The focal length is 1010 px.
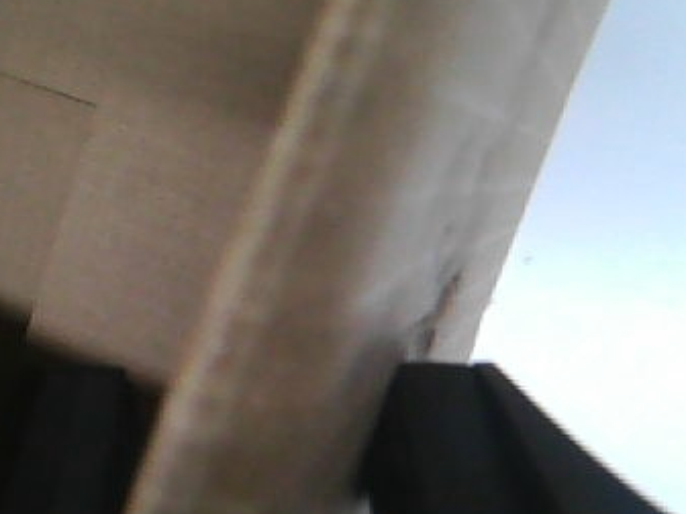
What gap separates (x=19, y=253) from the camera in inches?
13.49

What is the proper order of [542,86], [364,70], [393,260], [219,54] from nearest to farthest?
[364,70] → [393,260] → [542,86] → [219,54]

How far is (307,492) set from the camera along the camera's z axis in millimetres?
86

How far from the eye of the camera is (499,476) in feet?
0.29

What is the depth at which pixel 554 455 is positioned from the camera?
0.291ft

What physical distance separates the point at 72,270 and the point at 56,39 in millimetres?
79

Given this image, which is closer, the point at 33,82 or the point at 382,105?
the point at 382,105

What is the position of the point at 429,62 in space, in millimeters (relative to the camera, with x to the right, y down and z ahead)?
(6, -14, 70)

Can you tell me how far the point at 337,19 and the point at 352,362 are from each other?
0.03 m

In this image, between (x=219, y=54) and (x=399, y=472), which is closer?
(x=399, y=472)

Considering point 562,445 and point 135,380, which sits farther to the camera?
point 135,380

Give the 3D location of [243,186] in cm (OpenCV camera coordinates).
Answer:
(-3.1, -2.2, 31.7)

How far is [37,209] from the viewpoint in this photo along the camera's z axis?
339 millimetres

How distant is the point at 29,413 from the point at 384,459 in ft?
0.11

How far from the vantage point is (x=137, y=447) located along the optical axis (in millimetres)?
95

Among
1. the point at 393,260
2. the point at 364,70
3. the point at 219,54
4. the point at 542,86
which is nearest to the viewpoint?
the point at 364,70

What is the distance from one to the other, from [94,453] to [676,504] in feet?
0.95

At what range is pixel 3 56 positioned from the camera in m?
0.34

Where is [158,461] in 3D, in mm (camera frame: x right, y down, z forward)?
(-12, 13, 66)

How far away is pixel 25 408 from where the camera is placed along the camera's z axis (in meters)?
0.10

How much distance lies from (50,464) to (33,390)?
13mm

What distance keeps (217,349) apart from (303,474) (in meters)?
0.02

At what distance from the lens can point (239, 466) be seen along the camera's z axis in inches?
2.73
